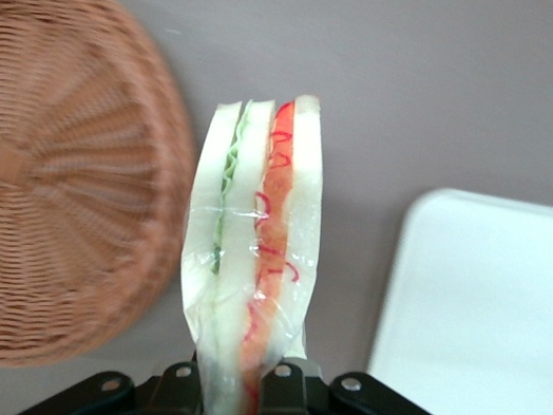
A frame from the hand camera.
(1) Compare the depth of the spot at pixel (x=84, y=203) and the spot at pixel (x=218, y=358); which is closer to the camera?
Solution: The spot at pixel (x=218, y=358)
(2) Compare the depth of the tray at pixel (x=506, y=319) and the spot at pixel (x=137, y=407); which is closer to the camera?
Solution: The spot at pixel (x=137, y=407)
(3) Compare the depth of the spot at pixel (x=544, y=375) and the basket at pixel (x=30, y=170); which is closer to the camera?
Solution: The basket at pixel (x=30, y=170)
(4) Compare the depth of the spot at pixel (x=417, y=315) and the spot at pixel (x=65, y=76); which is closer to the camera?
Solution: The spot at pixel (x=65, y=76)
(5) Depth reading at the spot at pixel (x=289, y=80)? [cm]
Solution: 31.5 cm
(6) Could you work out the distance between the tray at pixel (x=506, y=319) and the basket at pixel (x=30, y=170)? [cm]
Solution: 41.1 cm
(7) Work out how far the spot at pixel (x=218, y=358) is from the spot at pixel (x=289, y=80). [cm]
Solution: 24.3 cm
